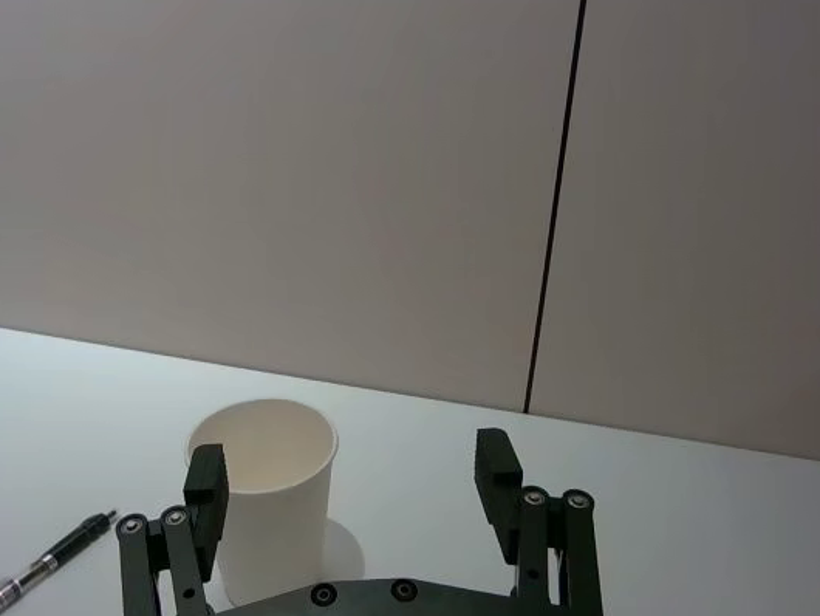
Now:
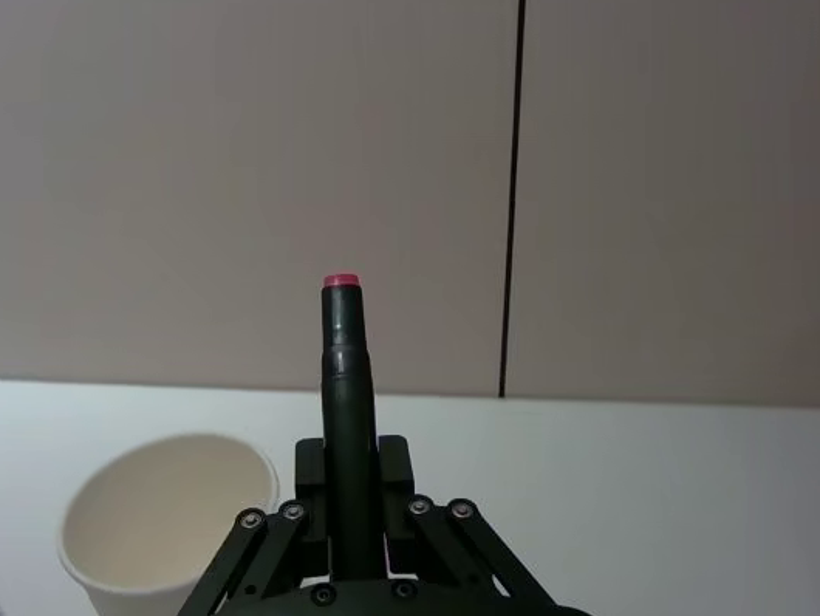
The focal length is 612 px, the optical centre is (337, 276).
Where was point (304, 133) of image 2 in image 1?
[387, 178]
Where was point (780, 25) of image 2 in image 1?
[785, 134]
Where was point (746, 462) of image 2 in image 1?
[729, 492]
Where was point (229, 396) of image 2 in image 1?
[300, 383]
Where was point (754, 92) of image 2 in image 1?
[761, 184]
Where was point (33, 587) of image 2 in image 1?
[144, 502]
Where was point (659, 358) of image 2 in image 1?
[668, 396]
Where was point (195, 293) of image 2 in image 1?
[283, 294]
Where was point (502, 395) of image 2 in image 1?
[526, 411]
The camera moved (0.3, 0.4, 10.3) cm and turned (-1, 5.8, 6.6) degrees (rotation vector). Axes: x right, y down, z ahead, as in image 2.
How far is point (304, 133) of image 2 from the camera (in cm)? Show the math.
Match in image 1: (387, 178)
Lens distortion: small
With the camera's turn undone = (387, 178) rotated by (1, -5.8, -6.6) degrees = (313, 166)
Parallax in y = 166 − 133 = 33 px
Pixels from centre = 166 − 276 = -110 px
Depth = (focal length × move down − pixels from centre × move ahead) / parallax = (612 × 0.4 − (-110) × 10.3) / 33 = (244.8 − (-1133)) / 33 = 1377.8 / 33 = 41.8 cm
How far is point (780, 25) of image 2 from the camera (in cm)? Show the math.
Match in image 1: (785, 134)
Lens distortion: small
With the camera's turn undone = (785, 134) rotated by (1, -5.8, -6.6) degrees = (680, 88)
Parallax in x = 680 − 780 = -100 px
Pixels from centre = 680 − 337 = 343 px
Depth = (focal length × move right − pixels from centre × move ahead) / parallax = (612 × 0.3 − 343 × 10.3) / (-100) = (183.6 − 3532.9) / (-100) = -3349.3 / (-100) = 33.5 cm
